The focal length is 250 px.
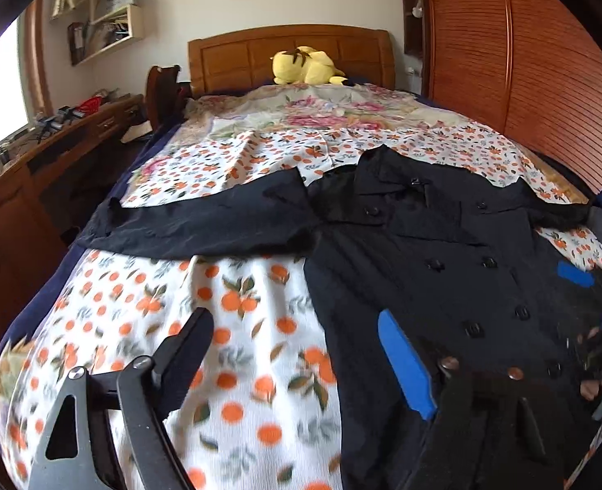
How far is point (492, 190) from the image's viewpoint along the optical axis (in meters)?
0.393

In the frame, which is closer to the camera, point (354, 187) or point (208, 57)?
point (354, 187)

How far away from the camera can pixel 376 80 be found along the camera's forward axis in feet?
5.022

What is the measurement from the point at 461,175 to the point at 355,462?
0.510 m

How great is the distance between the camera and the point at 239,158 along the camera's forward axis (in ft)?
1.718

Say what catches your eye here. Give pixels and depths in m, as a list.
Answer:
- bed [240,340]: 0.222 m

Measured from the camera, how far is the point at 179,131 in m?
0.876

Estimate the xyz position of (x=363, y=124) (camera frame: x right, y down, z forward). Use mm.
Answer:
(211, -401, 766)

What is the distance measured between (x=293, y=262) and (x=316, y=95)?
46.88 inches

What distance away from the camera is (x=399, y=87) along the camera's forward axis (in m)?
1.644

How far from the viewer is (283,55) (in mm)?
1206

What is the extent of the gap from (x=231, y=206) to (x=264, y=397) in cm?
22.7

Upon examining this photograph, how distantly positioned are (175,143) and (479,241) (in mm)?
896

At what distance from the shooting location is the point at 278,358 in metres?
0.204

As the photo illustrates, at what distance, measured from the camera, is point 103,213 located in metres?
0.350

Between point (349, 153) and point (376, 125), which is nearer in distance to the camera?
point (349, 153)

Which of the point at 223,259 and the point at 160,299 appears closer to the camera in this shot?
the point at 160,299

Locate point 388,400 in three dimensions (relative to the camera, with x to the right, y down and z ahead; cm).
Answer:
(6.6, 11.4, 15.5)
